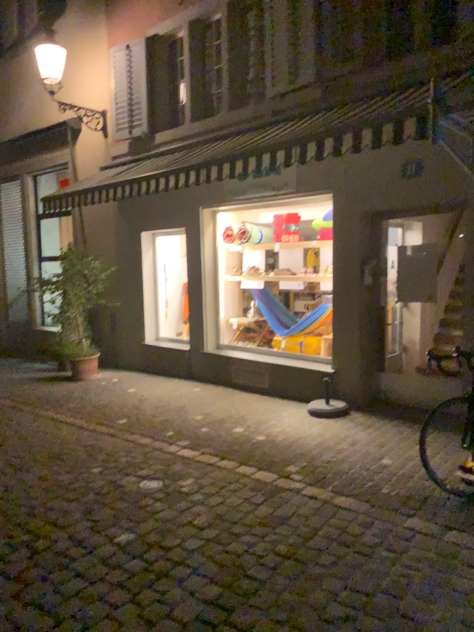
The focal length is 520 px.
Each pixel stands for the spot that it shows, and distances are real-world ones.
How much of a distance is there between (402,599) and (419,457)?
1226mm

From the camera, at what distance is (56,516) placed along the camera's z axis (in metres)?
3.52

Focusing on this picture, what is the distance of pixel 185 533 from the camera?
3250 millimetres

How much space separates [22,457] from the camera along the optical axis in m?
4.62

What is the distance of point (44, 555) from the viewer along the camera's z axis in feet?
9.92

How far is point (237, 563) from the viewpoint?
2.91 meters

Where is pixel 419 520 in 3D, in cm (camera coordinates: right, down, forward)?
(116, 134, 332)

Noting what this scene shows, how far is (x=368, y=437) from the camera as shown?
477cm

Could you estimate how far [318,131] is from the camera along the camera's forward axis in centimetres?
450

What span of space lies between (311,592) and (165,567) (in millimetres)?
803

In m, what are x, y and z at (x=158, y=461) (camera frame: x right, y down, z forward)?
(-0.67, 1.30, 4.48)

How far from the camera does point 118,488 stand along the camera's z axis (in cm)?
394

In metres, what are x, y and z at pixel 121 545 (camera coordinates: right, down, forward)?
(-0.68, 1.41, 3.12)

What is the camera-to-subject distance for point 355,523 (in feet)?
10.9
